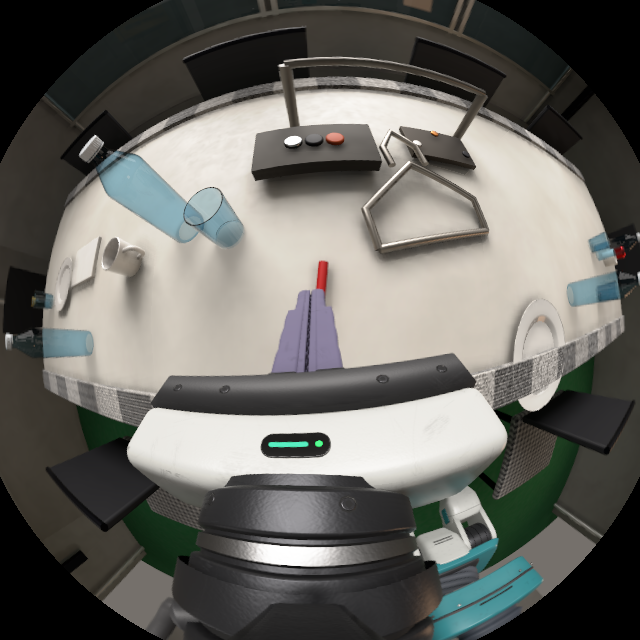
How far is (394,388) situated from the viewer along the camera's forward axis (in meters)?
0.07

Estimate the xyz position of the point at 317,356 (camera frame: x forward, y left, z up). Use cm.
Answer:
(10.5, 0.1, -1.8)

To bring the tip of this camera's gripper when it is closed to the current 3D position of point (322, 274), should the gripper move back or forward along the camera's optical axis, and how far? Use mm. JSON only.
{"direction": "forward", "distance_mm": 115}

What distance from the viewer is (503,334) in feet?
1.05

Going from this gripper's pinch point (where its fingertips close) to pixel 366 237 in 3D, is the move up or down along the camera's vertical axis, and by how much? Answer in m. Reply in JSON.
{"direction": "up", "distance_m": 0.122}

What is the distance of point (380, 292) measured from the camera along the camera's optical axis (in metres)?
0.33

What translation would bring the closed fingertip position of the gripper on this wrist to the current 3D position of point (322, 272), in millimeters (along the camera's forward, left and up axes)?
(115, -11, 54)

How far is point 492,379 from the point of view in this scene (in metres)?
0.30

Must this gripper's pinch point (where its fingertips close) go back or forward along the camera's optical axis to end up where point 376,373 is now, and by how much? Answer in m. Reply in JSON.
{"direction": "back", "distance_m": 0.133}

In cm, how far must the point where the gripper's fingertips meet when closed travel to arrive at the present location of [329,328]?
8.2

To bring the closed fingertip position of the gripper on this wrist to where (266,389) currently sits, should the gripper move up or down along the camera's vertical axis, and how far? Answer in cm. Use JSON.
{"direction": "down", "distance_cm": 4.3}

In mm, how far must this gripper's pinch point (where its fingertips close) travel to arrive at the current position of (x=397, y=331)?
182

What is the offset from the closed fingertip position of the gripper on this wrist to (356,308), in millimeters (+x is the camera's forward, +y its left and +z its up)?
(125, -64, 0)

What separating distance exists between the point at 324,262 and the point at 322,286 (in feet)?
0.13

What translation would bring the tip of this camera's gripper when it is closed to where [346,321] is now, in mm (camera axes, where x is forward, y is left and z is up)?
(124, -48, -21)

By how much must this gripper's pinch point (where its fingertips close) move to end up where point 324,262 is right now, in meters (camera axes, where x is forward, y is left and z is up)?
(0.116, -0.014, 0.070)

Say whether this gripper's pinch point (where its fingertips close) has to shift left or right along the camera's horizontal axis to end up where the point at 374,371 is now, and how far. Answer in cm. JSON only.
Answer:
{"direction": "right", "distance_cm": 2.7}

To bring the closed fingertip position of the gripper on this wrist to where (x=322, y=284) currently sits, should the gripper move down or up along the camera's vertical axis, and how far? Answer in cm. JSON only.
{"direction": "up", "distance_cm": 3.5}
